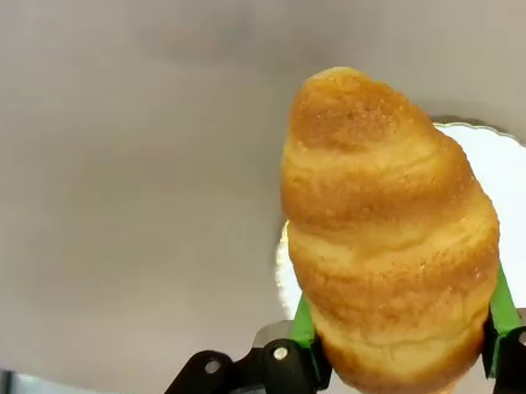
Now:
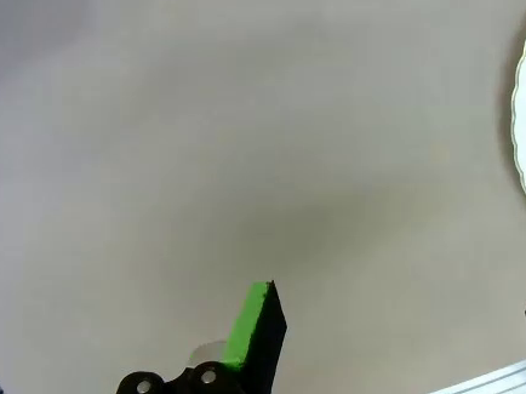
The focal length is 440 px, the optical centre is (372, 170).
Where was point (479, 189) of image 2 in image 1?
[244, 279]
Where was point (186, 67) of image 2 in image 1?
[28, 96]
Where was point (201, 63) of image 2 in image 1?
[40, 98]
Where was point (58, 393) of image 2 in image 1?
out of view
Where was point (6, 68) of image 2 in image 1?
out of view
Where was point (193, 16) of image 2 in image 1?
[41, 55]
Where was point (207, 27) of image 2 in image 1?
[50, 69]
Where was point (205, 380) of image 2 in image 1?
on the gripper
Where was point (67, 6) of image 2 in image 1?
out of view
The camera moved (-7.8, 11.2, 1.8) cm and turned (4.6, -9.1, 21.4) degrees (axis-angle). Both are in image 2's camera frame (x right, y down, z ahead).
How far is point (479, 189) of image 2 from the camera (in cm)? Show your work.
Same point in image 1: (244, 279)
Lens distortion: too large to triangulate
Estimated depth ≈ 29.1 cm
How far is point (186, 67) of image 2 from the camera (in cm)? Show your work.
Same point in image 1: (28, 96)
Lens distortion: too large to triangulate
Estimated depth ≈ 24.3 cm
